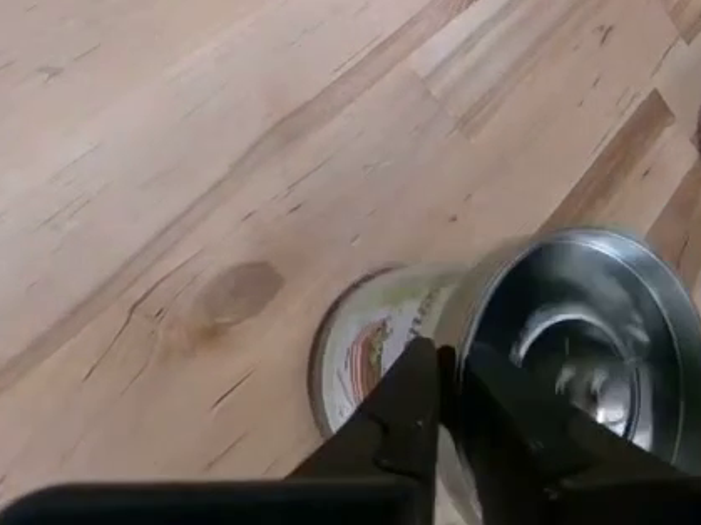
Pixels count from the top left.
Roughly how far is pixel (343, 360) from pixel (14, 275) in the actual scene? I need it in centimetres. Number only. 8.6
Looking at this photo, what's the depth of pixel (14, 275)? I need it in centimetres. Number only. 13.9
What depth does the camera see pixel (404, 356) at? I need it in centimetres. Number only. 9.5
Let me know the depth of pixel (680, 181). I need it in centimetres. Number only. 21.4
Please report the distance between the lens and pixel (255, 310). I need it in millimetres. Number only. 157
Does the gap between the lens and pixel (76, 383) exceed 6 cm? yes
